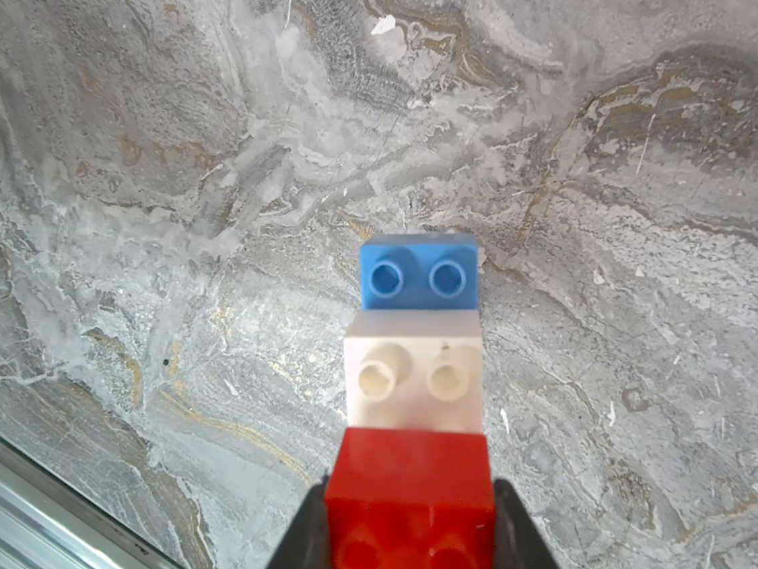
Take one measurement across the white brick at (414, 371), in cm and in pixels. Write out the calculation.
Actual size ≈ 3.1 cm
Edges: (345, 371), (481, 371)
Size in the image = 481 − 345 = 136 px
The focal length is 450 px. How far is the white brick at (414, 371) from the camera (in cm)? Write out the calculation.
Distance = focal length × actual size / size in the image = 450 × 3.1 / 136 = 10.3 cm
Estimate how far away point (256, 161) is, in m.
0.24
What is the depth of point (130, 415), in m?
0.28
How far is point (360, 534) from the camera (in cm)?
8.2
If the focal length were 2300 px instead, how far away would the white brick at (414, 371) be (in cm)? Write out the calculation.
Distance = focal length × actual size / size in the image = 2300 × 3.1 / 136 = 52.4 cm
